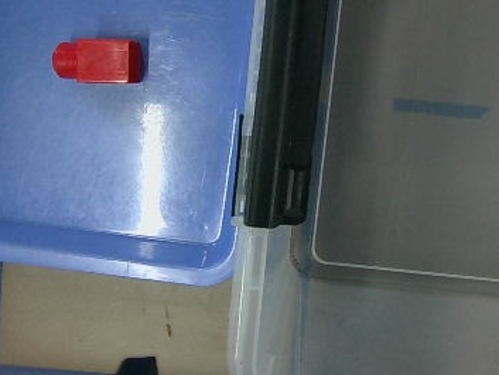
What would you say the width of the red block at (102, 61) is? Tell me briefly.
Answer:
About 30 mm, judging by the image.
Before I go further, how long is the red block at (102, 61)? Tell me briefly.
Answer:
Around 61 mm long.
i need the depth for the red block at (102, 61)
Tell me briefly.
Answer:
Looks like 463 mm.
